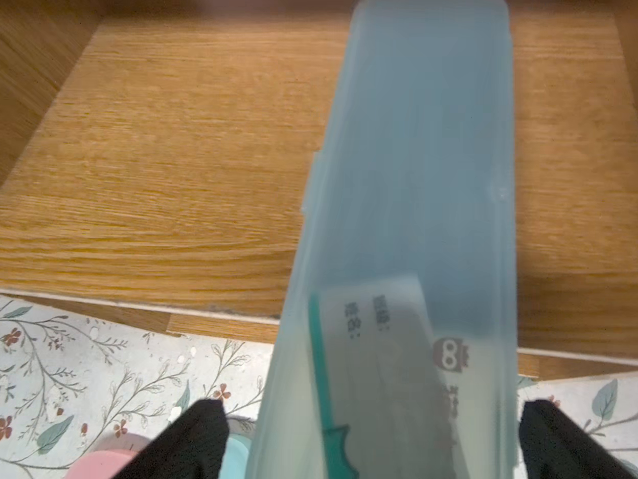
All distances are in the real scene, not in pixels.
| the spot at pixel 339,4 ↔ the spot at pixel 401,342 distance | 18.2 centimetres |
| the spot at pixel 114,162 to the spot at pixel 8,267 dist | 6.1 centimetres |
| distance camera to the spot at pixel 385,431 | 9.6 centimetres |
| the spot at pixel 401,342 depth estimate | 10.4 centimetres |
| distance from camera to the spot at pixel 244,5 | 21.4 centimetres |
